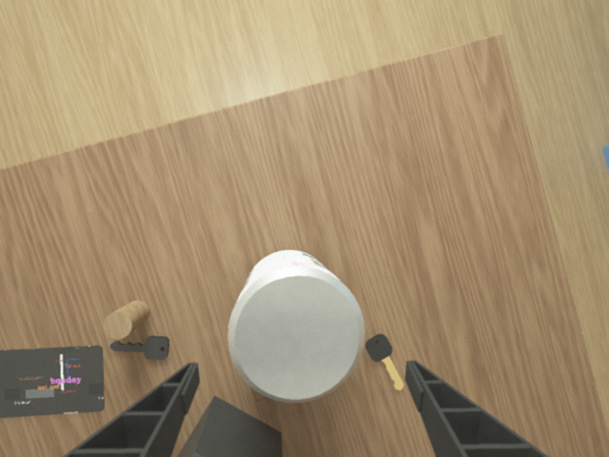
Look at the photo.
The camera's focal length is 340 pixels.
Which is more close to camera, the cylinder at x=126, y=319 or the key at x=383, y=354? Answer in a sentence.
Measured from the camera, the closer of the cylinder at x=126, y=319 and the key at x=383, y=354 is the cylinder.
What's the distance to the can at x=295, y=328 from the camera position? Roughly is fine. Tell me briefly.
The can at x=295, y=328 is at a depth of 18 centimeters.
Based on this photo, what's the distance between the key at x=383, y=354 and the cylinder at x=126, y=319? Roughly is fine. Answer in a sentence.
Between the key at x=383, y=354 and the cylinder at x=126, y=319, the distance is 21 centimeters.
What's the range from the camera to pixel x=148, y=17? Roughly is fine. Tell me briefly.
The distance between the lens and pixel x=148, y=17 is 103 centimeters.
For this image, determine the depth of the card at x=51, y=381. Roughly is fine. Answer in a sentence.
Along the camera's viewing axis, the card at x=51, y=381 is 27 centimeters out.
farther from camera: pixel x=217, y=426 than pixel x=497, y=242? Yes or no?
no
